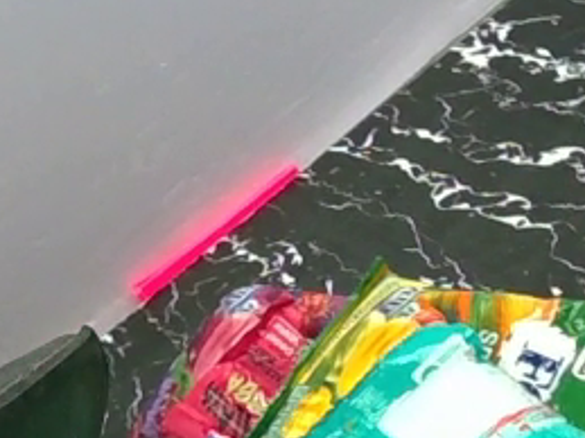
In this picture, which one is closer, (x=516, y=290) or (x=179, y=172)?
(x=516, y=290)

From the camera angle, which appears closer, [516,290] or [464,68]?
[516,290]

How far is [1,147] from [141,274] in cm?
14.2

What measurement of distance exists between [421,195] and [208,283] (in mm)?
166

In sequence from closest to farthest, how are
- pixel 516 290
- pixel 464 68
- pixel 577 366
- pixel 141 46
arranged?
pixel 577 366 → pixel 516 290 → pixel 141 46 → pixel 464 68

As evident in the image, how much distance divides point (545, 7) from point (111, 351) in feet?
1.44

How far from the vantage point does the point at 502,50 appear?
0.70m

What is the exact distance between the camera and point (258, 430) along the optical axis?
45.0cm

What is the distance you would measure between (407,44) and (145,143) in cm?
23.8

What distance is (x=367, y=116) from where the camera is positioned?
2.351 ft

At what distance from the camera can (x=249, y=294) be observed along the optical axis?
0.54 m

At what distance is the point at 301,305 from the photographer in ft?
1.72

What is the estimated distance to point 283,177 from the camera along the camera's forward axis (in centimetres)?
70.0

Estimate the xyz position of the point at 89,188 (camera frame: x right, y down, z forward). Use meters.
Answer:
(-0.143, -0.021, 0.645)

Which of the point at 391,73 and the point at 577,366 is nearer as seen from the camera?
the point at 577,366

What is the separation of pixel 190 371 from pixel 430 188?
0.700 ft

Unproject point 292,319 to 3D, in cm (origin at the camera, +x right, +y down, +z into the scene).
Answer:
(0.1, 5.7, 50.6)

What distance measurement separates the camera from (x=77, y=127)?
62.7cm

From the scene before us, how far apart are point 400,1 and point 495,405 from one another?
465 millimetres

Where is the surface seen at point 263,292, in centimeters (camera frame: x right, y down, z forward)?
(-1.7, 4.5, 54.1)

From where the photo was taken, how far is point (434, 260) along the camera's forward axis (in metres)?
0.57

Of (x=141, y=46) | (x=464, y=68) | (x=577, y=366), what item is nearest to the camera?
(x=577, y=366)

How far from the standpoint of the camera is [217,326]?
536 mm
